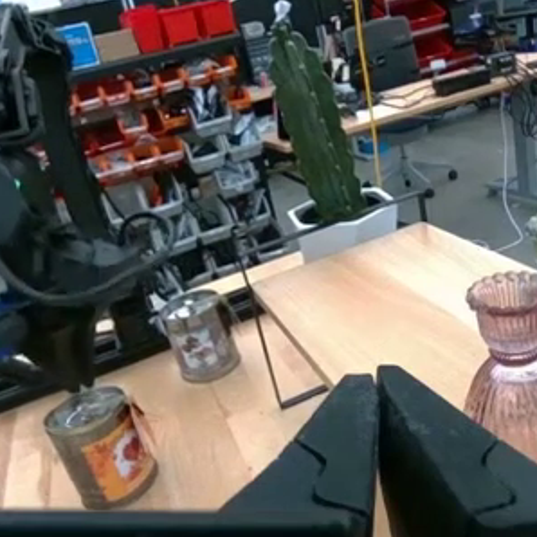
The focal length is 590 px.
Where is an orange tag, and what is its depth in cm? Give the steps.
Pixel: (118, 456)
Opposite edges: (90, 469), (142, 444)
Size in the image = √((142 - 90)² + (469 - 444)²) = 58 px
Physical size ≈ 4.9 cm
Distance from the camera = focal length × physical size / size in the image = 590 × 4.9 / 58 = 49.8 cm
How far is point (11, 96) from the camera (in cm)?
43.7
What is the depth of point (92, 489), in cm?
53.0
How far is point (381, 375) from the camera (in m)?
0.099
